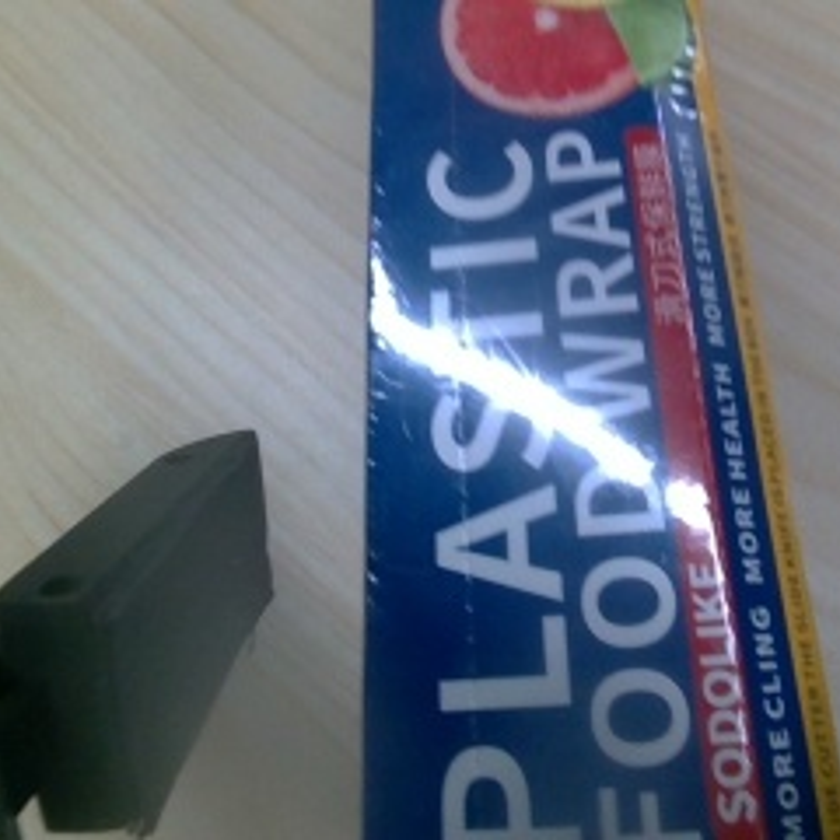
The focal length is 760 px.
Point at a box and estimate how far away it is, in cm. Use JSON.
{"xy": [561, 435], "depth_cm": 8.9}
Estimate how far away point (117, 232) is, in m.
0.156
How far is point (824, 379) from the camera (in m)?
0.148
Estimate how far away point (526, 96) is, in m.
0.104
